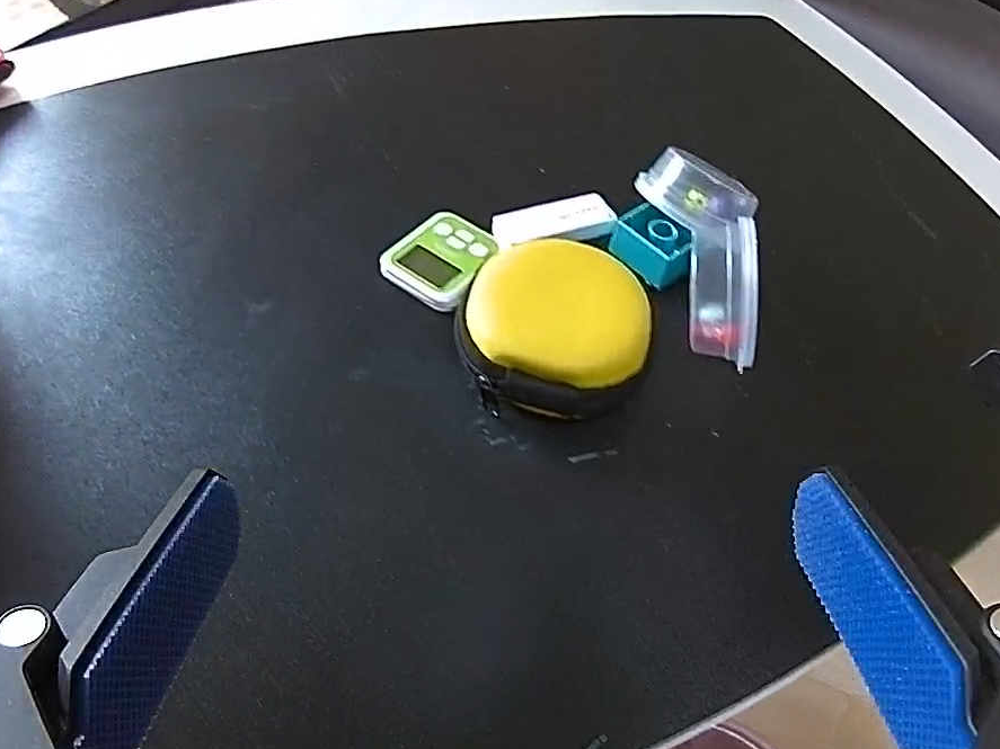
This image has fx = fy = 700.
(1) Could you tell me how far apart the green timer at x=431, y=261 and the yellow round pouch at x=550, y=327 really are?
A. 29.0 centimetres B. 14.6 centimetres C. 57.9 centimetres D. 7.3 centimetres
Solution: D
